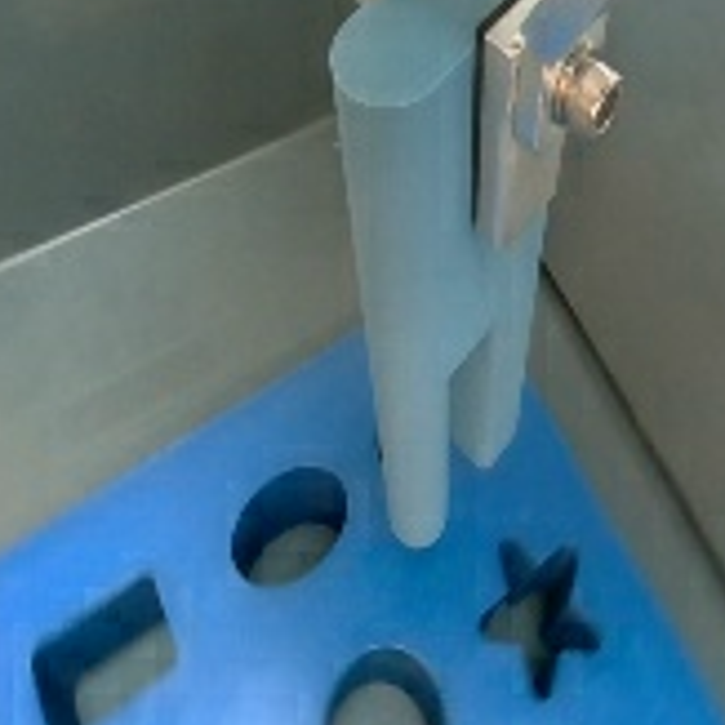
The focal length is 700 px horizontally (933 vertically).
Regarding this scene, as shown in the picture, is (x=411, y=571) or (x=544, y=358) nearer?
(x=411, y=571)

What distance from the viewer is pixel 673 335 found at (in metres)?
0.331

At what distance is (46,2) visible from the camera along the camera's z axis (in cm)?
31.5

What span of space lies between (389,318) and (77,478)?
0.226m

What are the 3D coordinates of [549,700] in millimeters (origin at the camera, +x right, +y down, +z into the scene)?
(68, 92, 252)

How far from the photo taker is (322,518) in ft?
1.034

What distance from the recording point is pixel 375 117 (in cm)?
11.4

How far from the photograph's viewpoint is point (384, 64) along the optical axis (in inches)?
4.56

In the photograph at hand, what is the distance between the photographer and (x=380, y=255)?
14.0 centimetres

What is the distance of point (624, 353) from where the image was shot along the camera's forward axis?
1.141ft

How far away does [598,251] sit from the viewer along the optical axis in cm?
35.8

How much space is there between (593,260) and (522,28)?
0.267 meters

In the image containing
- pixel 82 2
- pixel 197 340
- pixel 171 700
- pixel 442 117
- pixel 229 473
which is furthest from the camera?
pixel 197 340

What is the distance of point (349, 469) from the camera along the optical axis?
0.283m

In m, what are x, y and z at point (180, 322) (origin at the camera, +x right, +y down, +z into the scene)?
(-0.092, -0.016, 0.361)

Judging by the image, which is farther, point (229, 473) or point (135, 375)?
point (135, 375)

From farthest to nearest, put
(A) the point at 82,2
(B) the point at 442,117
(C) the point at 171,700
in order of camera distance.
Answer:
(A) the point at 82,2 > (C) the point at 171,700 > (B) the point at 442,117

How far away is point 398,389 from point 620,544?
14.8cm

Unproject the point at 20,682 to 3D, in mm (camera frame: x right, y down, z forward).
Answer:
(-115, 81, 250)

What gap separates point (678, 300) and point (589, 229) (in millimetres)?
56

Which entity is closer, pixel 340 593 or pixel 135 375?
pixel 340 593

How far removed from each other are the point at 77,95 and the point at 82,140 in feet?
0.061

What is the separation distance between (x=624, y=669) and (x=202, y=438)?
17.6cm
